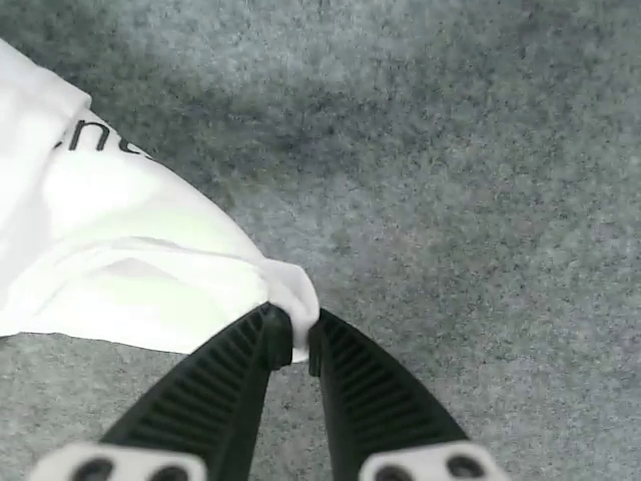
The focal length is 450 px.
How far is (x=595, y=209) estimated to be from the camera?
0.208 metres

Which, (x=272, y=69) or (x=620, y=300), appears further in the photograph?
(x=620, y=300)

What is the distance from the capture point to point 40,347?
0.734 feet

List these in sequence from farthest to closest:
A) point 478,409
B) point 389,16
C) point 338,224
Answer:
point 478,409 > point 338,224 > point 389,16

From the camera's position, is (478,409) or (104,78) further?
(478,409)

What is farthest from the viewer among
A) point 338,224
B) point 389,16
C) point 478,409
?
point 478,409

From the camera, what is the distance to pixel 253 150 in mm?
195

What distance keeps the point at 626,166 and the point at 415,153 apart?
0.095m

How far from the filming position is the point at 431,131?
19.4cm

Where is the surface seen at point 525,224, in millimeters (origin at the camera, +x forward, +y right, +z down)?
(209, 90, -7)

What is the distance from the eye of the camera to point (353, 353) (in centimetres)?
11.0

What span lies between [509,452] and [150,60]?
267mm

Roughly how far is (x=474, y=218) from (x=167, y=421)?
0.163 m

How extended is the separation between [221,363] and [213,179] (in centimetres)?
11.4

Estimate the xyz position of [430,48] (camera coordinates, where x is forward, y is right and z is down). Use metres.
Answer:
(0.183, 0.040, -0.078)

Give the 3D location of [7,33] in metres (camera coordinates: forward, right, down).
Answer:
(0.178, -0.129, -0.083)

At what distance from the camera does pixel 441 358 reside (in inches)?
9.13

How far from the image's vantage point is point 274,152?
19.5cm

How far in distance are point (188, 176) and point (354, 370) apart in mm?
129

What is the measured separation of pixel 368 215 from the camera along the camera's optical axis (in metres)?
0.206

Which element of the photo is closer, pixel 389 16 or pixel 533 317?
pixel 389 16

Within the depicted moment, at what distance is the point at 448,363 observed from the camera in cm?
23.3

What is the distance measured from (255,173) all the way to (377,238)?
0.063 meters
